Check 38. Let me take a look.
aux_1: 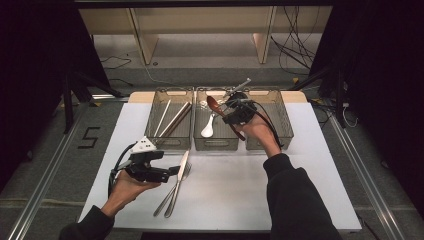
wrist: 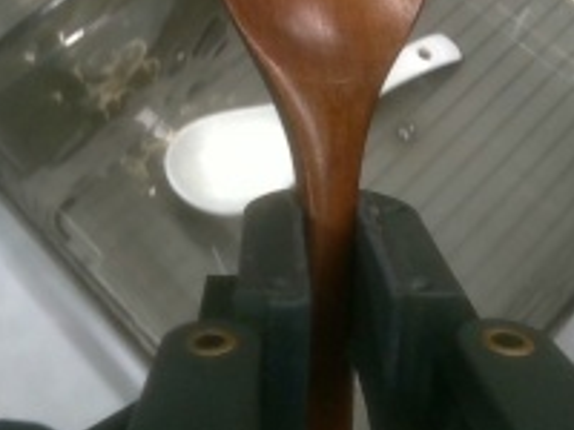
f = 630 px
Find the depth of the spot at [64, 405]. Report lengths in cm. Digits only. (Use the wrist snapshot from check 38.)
22.1

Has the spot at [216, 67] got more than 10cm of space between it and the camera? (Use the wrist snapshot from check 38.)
yes

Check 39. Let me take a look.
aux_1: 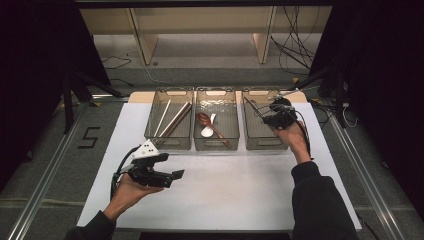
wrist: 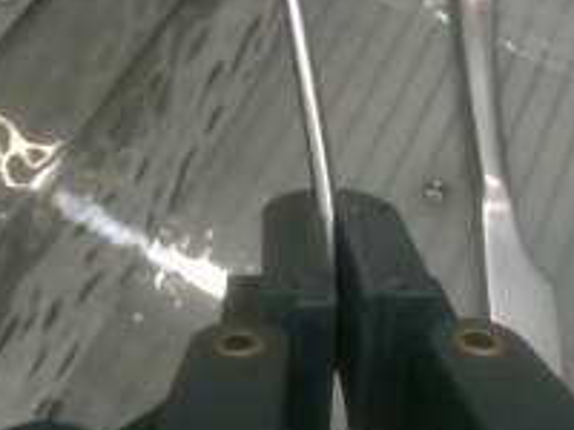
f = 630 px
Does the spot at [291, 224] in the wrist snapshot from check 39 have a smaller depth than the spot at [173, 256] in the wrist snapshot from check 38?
yes

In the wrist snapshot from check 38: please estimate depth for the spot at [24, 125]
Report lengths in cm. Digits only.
20.2

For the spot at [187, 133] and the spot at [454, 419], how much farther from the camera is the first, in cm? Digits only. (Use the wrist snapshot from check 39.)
15.2

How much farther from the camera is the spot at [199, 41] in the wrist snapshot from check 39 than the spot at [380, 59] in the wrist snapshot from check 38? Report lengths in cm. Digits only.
12.9

